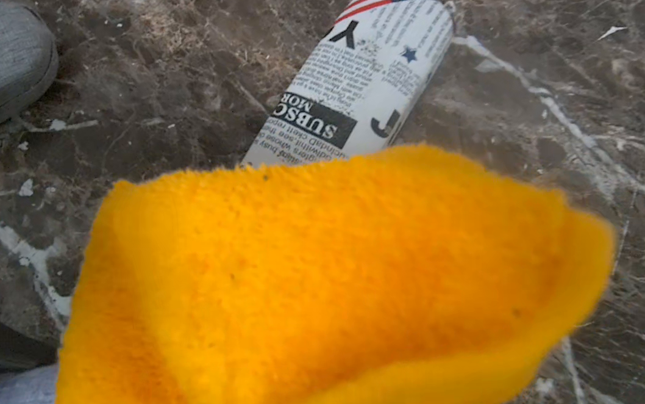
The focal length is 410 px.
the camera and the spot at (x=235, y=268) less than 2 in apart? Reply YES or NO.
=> NO
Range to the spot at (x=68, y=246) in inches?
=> 8.5
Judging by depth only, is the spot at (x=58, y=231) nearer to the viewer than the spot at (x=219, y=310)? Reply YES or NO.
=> NO
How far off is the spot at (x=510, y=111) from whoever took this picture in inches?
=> 9.9
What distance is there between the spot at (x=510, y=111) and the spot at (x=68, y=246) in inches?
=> 10.3
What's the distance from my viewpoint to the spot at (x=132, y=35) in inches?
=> 9.9
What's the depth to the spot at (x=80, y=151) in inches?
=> 9.1
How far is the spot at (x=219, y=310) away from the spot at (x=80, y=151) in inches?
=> 7.8
